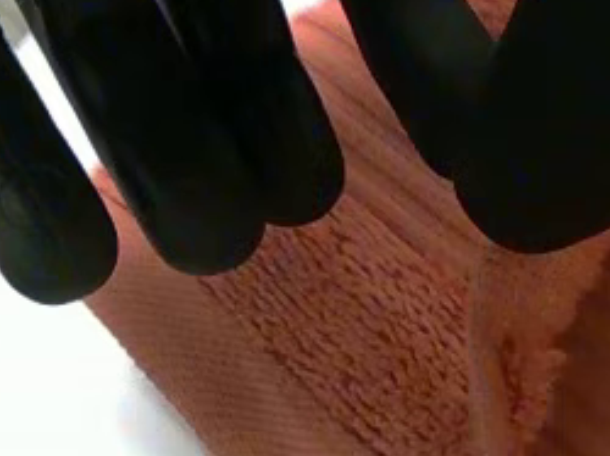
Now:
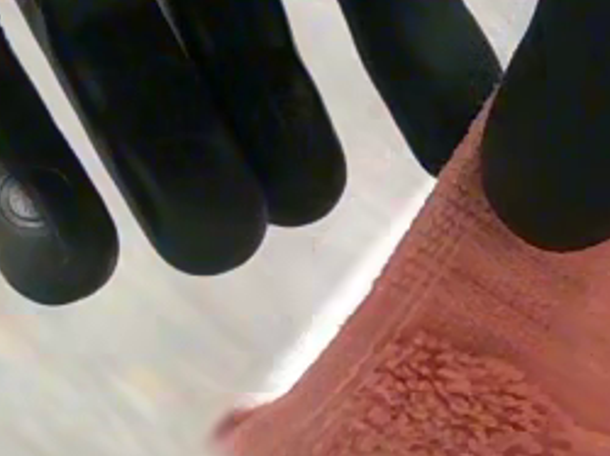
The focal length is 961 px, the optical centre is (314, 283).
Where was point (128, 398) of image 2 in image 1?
out of view
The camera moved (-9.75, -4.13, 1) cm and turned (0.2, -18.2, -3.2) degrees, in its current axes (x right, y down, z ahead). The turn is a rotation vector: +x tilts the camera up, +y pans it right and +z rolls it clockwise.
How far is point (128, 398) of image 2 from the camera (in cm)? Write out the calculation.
In image 1: out of view, so can't triangulate
Depth by eye ≈ 56.5 cm
